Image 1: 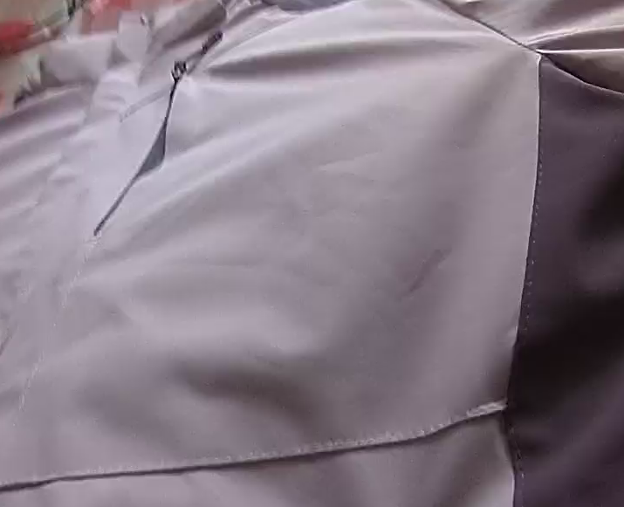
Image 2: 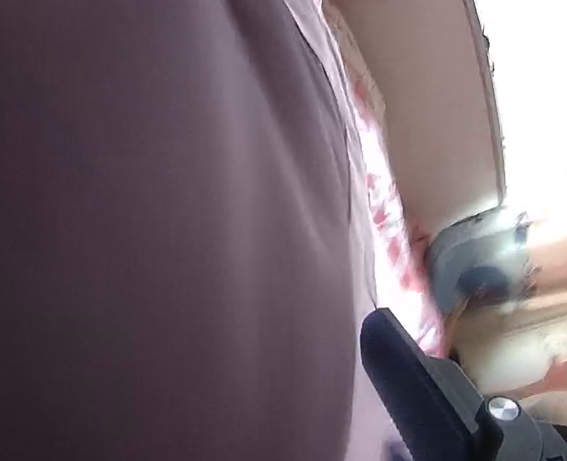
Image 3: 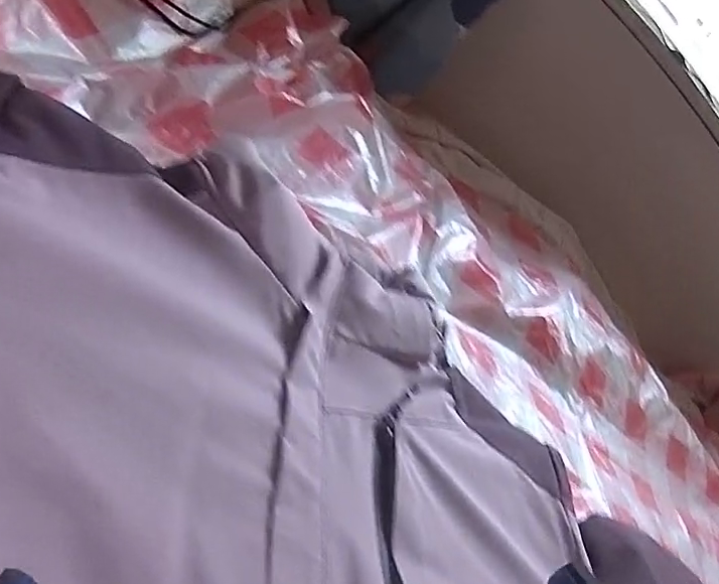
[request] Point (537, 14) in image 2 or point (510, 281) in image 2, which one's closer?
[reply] point (537, 14) in image 2
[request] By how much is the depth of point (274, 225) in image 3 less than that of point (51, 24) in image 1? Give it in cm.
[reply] 23.5
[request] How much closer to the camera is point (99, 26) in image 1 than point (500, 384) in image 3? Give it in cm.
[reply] 8.5
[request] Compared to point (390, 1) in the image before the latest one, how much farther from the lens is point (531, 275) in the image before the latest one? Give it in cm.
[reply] 43.7
